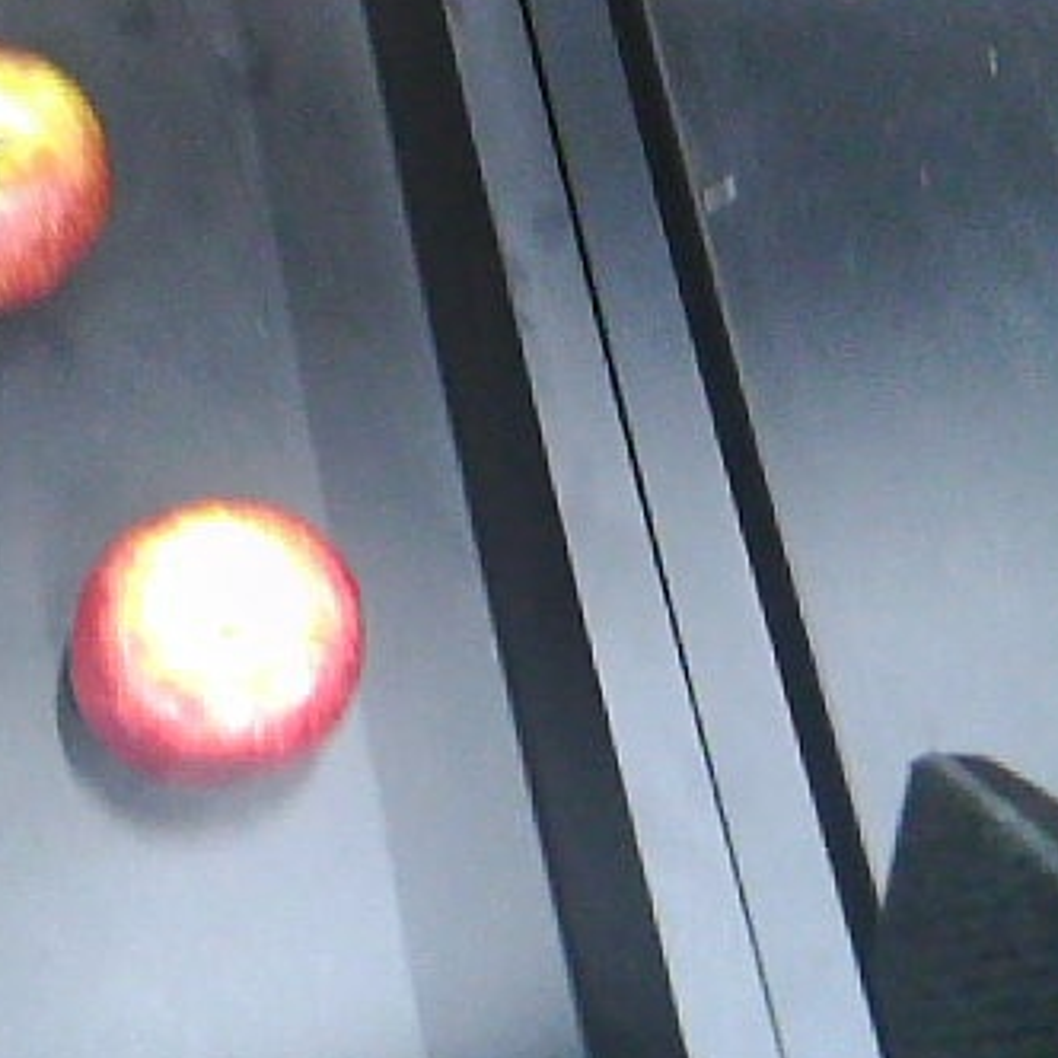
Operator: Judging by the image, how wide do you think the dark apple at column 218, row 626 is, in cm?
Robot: about 7.6 centimetres
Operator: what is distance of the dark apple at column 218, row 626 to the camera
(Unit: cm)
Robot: about 39.7 centimetres
